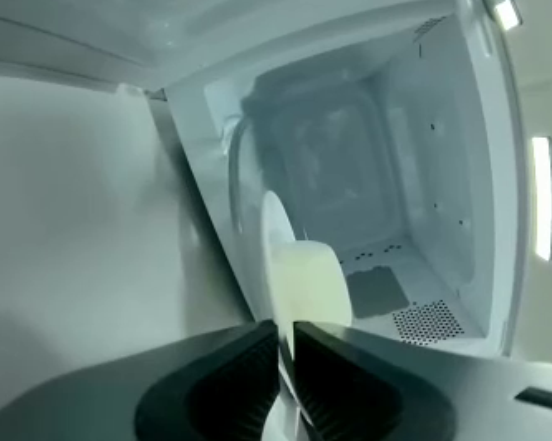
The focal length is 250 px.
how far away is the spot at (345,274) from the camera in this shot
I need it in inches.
15.2 inches
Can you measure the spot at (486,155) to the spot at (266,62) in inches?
6.4 inches
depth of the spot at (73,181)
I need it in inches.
3.9 inches
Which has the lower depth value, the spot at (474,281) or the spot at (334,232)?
The spot at (474,281)
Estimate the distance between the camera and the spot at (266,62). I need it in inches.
5.5 inches
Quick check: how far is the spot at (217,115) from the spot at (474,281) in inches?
10.7 inches
